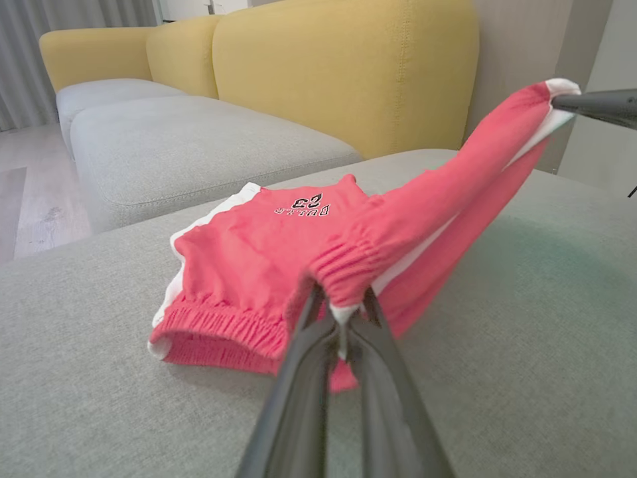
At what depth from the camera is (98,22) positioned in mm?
2756

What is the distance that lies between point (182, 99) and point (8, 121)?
242.8 centimetres

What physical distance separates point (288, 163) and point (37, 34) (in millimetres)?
3177

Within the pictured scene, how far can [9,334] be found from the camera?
0.731 ft

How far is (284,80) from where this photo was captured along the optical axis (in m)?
1.038

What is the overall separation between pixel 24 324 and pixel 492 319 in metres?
0.333

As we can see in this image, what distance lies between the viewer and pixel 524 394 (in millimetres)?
179

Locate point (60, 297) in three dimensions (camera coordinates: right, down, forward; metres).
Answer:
(-0.199, 0.045, 0.256)

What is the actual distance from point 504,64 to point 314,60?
0.481 meters

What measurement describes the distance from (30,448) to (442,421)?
0.687 ft

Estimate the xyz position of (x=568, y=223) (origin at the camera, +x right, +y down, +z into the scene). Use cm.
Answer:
(28.8, -1.9, 35.1)

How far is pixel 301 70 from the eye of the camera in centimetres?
94.7

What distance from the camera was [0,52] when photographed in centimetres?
249.2

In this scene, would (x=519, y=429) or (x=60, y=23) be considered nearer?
(x=519, y=429)

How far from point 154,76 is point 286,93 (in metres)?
1.733

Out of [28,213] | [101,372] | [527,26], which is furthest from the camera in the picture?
[28,213]

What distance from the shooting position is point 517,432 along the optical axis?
161mm

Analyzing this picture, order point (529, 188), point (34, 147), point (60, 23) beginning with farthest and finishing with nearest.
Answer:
point (60, 23) > point (34, 147) > point (529, 188)

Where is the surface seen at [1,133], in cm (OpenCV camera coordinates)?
(-241.2, -80.3, 254.2)

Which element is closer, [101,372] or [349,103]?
[101,372]

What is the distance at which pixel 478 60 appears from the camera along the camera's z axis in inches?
32.22

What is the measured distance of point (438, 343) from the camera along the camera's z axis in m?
0.206
